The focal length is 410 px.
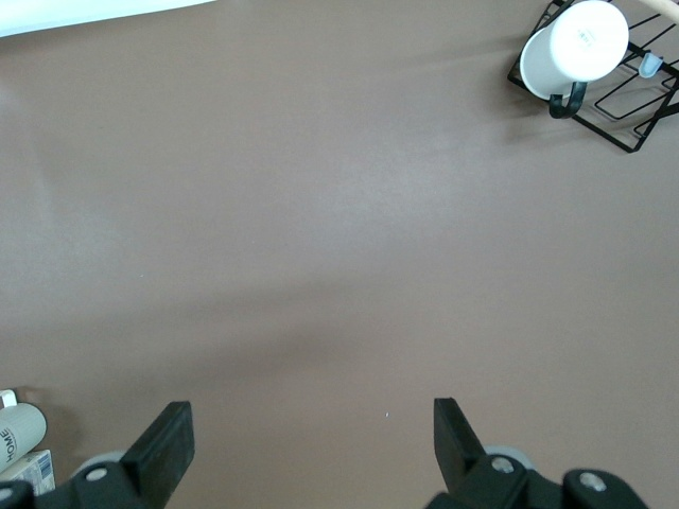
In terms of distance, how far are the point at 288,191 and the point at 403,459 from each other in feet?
1.495

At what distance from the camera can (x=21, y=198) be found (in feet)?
2.036

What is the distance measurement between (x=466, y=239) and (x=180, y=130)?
458 mm

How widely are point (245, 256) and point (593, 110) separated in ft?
1.838

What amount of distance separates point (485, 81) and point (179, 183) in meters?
0.479

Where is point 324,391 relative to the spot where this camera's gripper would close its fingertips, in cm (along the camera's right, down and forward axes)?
(-1.7, 15.1, 47.4)

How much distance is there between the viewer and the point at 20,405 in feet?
2.059

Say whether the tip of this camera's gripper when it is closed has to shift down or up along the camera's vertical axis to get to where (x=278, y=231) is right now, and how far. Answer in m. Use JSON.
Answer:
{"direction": "up", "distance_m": 0.097}

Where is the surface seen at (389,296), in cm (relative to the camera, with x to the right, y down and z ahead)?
(7.3, 6.1, 62.6)

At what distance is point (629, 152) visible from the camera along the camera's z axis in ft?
1.980

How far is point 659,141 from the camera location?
0.603 m

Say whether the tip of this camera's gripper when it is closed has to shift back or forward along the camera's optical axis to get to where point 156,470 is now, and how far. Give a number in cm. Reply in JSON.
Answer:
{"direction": "back", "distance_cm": 4.4}

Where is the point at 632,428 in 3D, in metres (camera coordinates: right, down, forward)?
(0.455, 0.271, 0.636)

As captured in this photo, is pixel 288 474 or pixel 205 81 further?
pixel 288 474

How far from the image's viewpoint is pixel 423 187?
0.613 meters

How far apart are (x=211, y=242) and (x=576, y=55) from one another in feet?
1.745

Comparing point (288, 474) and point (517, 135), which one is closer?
point (517, 135)

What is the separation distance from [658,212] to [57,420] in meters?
0.983

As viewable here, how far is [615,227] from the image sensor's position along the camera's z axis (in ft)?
2.014

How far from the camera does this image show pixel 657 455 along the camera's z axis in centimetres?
63.9

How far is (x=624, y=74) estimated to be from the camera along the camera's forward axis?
592 mm

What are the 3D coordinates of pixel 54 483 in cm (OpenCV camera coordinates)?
(-46.1, 36.4, 65.3)

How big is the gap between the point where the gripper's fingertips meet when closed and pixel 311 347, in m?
0.477

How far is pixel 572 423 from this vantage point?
2.089 ft

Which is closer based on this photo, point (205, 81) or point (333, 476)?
point (205, 81)
